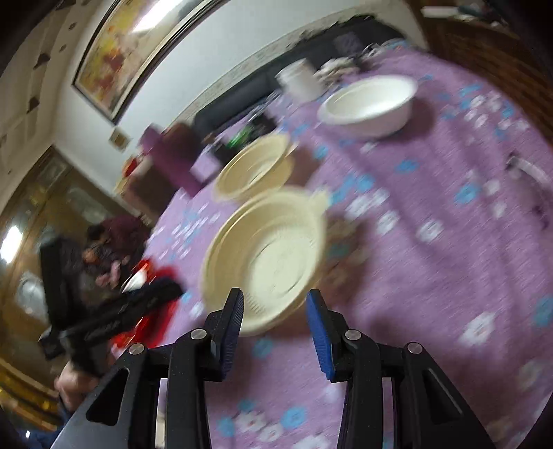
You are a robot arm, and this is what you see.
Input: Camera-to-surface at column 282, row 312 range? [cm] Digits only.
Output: 14.8
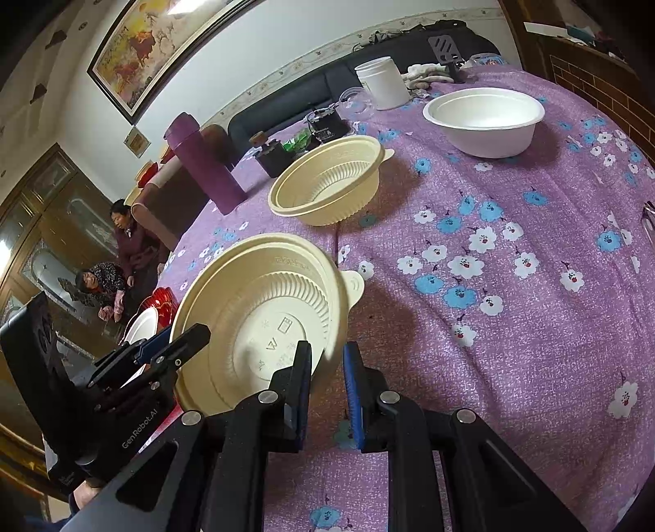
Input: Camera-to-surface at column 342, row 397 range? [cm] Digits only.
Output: 15.9
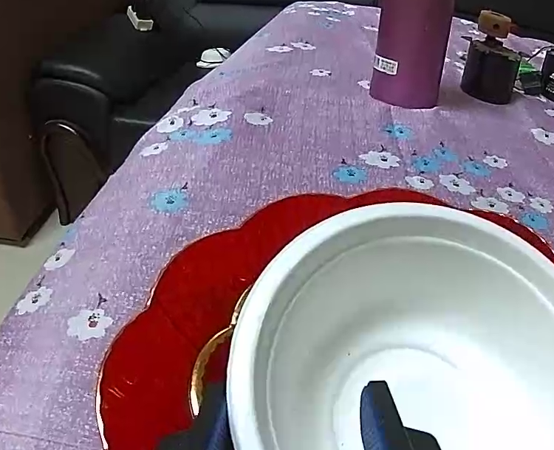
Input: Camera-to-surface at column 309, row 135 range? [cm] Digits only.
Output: 32.6
